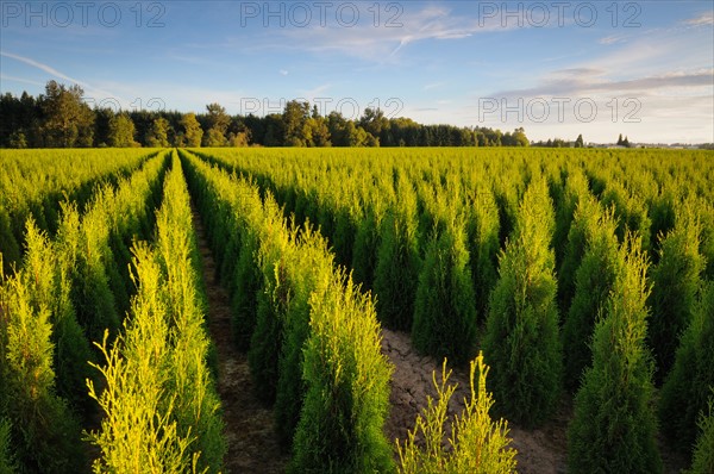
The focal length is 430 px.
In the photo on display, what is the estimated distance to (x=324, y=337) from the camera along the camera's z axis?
12.6ft

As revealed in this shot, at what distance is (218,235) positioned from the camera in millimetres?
12328

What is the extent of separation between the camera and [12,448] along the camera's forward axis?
4156 millimetres

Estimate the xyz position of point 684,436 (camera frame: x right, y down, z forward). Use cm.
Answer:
(385, 234, 501)

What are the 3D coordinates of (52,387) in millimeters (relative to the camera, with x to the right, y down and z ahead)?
(-3499, 1732, 4906)

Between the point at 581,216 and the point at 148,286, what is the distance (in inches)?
340

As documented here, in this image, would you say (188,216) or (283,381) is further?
(188,216)

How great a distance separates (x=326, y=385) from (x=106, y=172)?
23334mm

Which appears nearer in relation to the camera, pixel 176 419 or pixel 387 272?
pixel 176 419

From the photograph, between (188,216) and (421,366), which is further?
(188,216)

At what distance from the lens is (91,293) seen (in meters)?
6.76

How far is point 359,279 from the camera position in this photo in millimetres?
9688

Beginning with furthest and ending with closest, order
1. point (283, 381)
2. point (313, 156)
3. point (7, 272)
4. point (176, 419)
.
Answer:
1. point (313, 156)
2. point (7, 272)
3. point (283, 381)
4. point (176, 419)

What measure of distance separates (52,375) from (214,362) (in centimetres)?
225

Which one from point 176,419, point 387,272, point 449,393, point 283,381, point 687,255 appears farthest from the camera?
point 387,272

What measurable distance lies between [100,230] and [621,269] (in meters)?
8.85

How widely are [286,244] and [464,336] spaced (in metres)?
3.31

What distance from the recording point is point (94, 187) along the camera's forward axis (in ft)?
54.2

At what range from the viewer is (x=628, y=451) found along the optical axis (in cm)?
416

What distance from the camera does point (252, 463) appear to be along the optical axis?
5.03m

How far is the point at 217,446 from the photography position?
12.3ft

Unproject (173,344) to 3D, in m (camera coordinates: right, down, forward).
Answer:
(-2.05, 1.20, 4.75)

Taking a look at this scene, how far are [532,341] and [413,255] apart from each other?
3.23 metres
